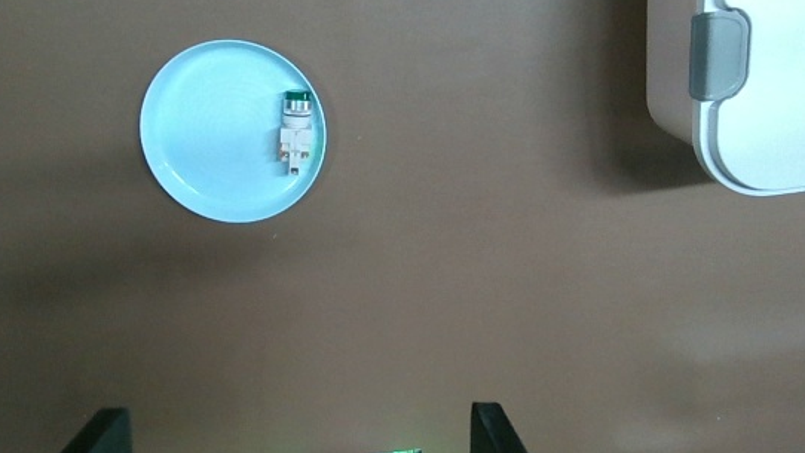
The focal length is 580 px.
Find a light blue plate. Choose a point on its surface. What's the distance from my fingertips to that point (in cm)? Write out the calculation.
Where the fingertips would meet: at (304, 418), depth ≈ 16.4 cm
Light blue plate: at (211, 112), depth ≈ 58.1 cm
Forward = object depth - fingertip depth = 58.1 - 16.4 = 41.7 cm
Right of the fingertips ≈ -12.0 cm
Down from the fingertips ≈ -15.2 cm
Total distance = √(forward² + right² + down²) = √(41.7² + (-12.0)² + (-15.2)²) = 46.0 cm
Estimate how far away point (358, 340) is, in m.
0.666
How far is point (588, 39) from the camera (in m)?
0.562
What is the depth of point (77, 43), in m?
0.560
